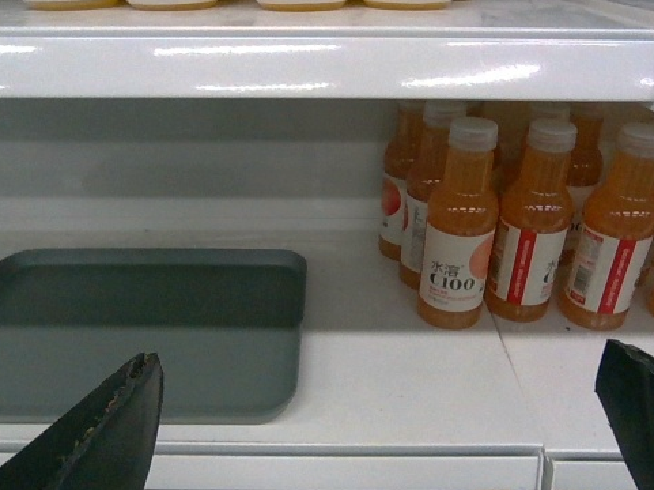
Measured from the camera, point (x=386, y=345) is 50.5 centimetres away.
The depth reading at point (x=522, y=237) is 49.2 centimetres.
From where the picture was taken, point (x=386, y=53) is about 26.3 centimetres away.
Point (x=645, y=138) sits 44.5 centimetres from the camera.
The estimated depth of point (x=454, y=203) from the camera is 47.6 centimetres.
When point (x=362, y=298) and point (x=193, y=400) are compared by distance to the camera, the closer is point (x=193, y=400).
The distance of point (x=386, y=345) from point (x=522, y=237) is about 15.7 centimetres.
